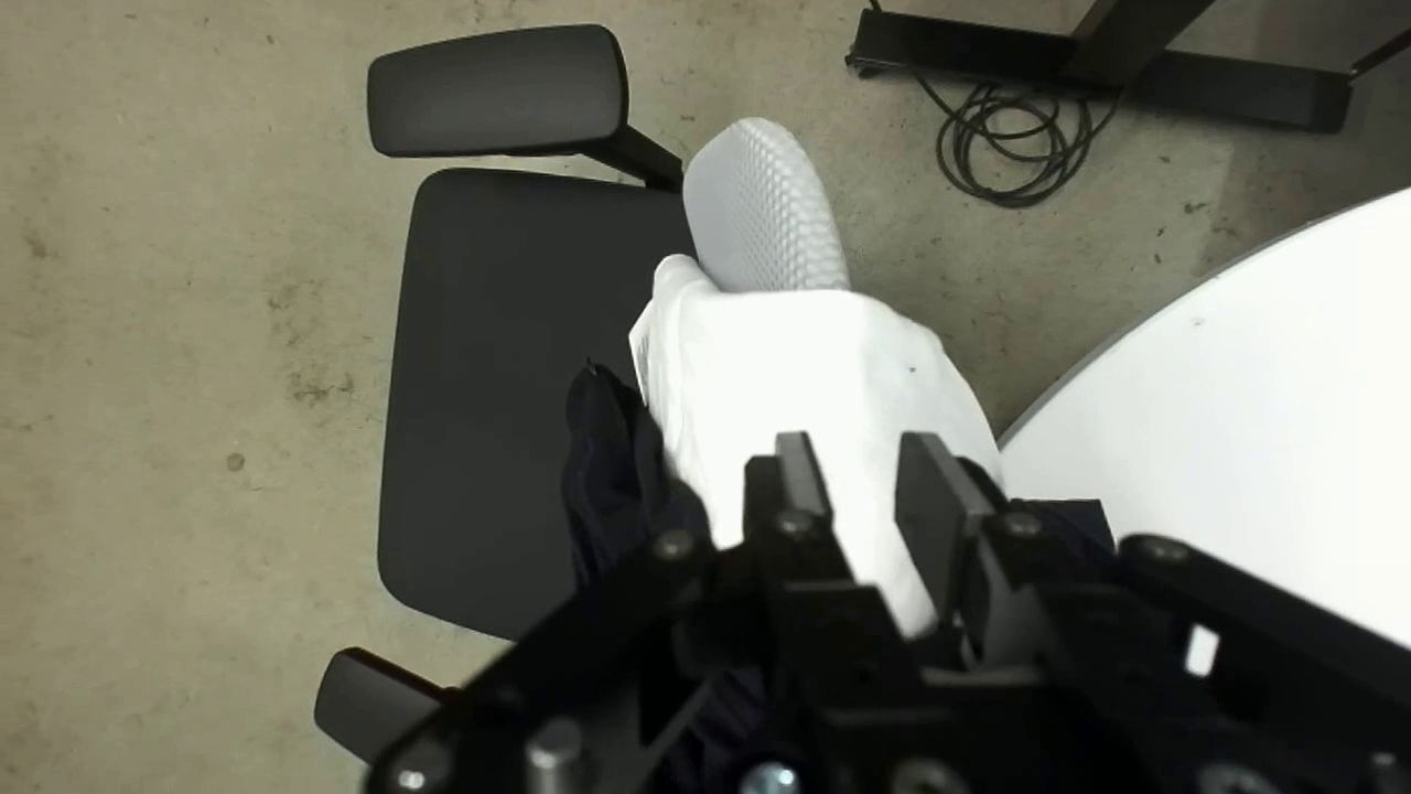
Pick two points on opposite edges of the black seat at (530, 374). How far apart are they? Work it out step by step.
Real span ≈ 48.2 cm
Endpoints: (494, 633), (559, 176)
Span in pixels = √((559 - 494)² + (633 - 176)²) = 462 px
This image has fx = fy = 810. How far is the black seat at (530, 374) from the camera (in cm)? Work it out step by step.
Depth = focal length × real span / span in pixels = 810 × 48.2 / 462 = 84.5 cm
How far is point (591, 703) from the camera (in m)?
0.09
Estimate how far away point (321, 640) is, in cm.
143.5
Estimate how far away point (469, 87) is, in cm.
63.8
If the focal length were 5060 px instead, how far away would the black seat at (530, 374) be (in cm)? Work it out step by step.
Depth = focal length × real span / span in pixels = 5060 × 48.2 / 462 = 527.9 cm
